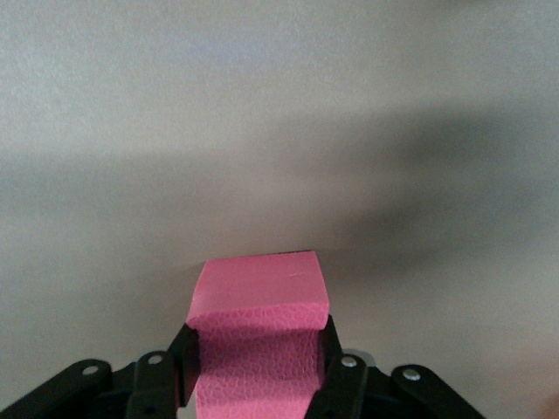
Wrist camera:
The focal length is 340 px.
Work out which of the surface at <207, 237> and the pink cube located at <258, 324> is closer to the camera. The pink cube located at <258, 324>.
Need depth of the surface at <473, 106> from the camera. About 0.174 m.
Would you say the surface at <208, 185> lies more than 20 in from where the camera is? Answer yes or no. No.
